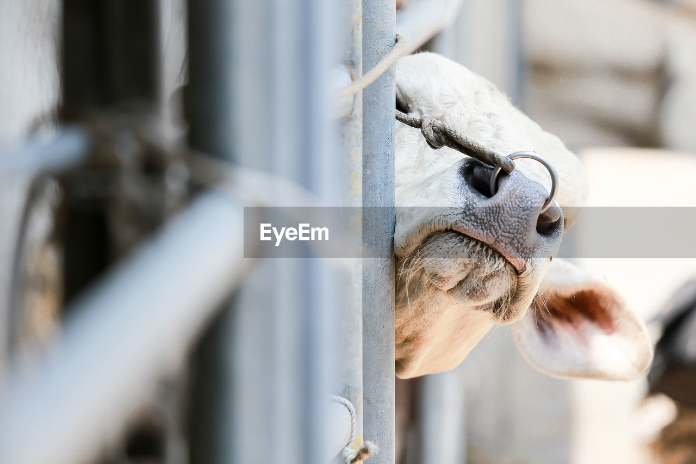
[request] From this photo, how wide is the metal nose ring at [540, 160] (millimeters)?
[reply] 70 millimeters
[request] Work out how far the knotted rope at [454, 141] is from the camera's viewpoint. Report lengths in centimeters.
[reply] 114.8 centimeters
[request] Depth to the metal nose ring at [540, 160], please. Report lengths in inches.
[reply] 44.6 inches
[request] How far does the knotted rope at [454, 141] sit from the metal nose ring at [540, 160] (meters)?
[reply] 0.096 meters
